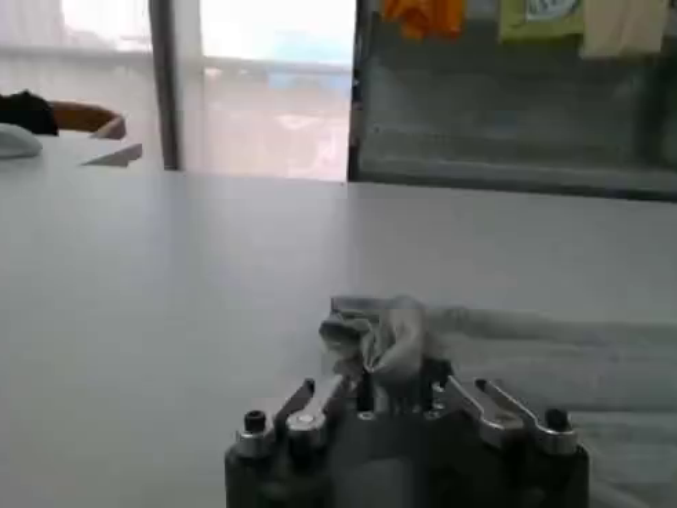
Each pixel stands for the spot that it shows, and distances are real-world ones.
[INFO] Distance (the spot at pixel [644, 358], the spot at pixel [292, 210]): 0.33 m
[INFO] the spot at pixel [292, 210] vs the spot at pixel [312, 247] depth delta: 0.09 m
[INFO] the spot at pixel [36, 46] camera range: 1.70 m
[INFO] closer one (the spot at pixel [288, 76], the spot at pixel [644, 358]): The spot at pixel [644, 358]
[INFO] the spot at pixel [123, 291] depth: 0.29 m
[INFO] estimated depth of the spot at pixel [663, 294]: 0.32 m
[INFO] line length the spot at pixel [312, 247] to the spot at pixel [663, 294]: 0.27 m
